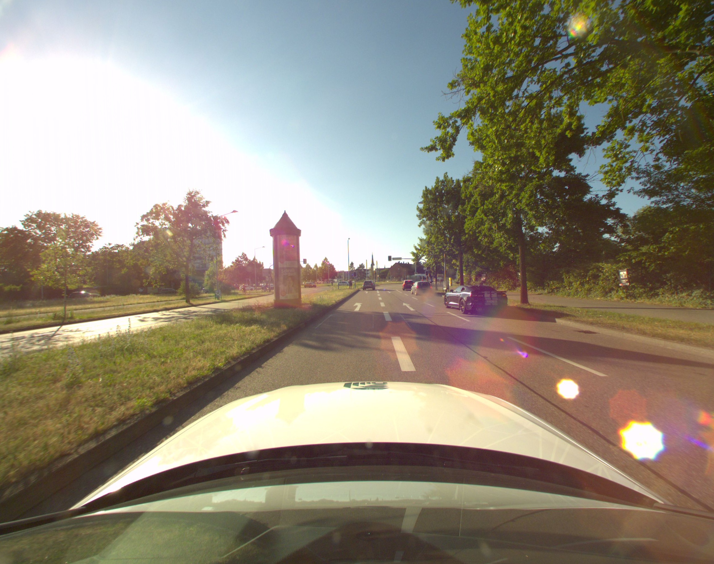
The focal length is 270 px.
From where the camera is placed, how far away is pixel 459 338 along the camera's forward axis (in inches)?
282

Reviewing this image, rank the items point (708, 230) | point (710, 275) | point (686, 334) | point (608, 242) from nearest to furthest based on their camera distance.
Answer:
point (686, 334)
point (710, 275)
point (708, 230)
point (608, 242)

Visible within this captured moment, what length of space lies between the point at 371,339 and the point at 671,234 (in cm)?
1674

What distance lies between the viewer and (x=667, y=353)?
5.49 meters

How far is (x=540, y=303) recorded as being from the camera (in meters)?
15.0

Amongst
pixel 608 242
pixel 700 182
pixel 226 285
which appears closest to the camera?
pixel 700 182

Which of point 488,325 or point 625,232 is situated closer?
point 488,325

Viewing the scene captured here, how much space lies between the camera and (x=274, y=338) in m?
6.82

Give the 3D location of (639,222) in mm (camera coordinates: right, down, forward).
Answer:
(11612, -2397, 11183)

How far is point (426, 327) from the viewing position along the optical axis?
8878 millimetres

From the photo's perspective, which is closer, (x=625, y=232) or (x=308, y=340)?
(x=308, y=340)

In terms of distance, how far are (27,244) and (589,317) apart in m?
90.6

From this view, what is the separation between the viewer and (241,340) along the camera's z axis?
20.5 feet

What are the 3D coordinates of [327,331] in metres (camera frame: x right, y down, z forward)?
(-1.08, 1.59, 8.44)

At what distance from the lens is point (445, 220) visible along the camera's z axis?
22617 millimetres

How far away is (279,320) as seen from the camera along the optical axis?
9313 mm

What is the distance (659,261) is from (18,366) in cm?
2339

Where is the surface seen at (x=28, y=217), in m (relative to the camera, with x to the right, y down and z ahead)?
(-71.65, -13.46, 57.45)

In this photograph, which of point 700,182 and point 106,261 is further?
point 106,261

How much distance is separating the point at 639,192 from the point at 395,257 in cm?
3891

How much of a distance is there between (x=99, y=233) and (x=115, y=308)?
60192 millimetres

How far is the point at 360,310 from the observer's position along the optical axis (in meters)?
14.1

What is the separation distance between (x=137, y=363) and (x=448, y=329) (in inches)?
298
